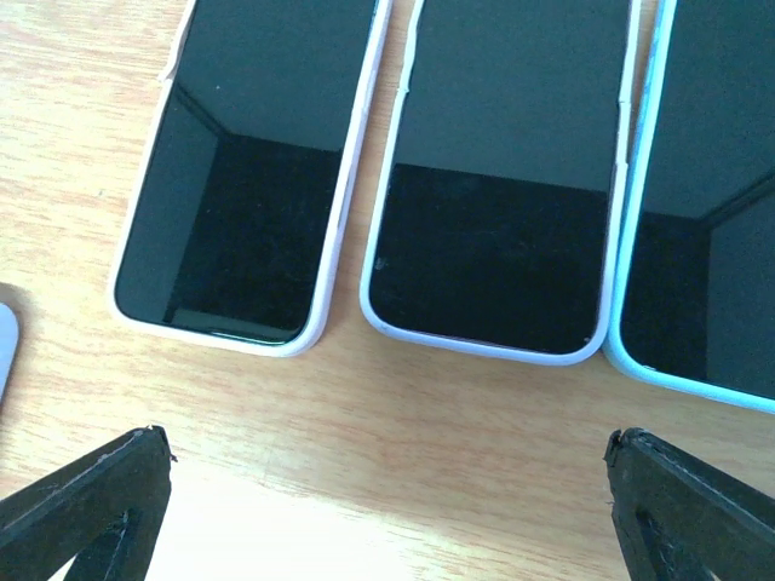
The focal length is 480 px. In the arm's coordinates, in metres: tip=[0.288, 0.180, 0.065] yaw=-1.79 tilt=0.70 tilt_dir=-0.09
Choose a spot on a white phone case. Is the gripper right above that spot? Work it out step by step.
White phone case: pixel (337, 218)
Going straight down, the gripper lands at: (406, 436)
Error right in the picture ≈ -0.022 m
Error up in the picture ≈ 0.069 m
Picture right, in the arm's axes = (cos(yaw), sin(yaw)) = (cos(-1.79), sin(-1.79)) = (-0.217, -0.976)
Picture up, in the arm's axes = (-sin(yaw), cos(yaw)) = (0.976, -0.217)
Move = error right * picture right + error up * picture up = -0.022 * (-0.217, -0.976) + 0.069 * (0.976, -0.217) = (0.072, 0.006) m
Goal = tip + move = (0.288, 0.180) + (0.072, 0.006) = (0.360, 0.186) m
Distance to move = sqrt(0.072^2 + 0.006^2) = 0.072 m
Lined up (within 0.02 m)? 0.072 >= 0.02, so no
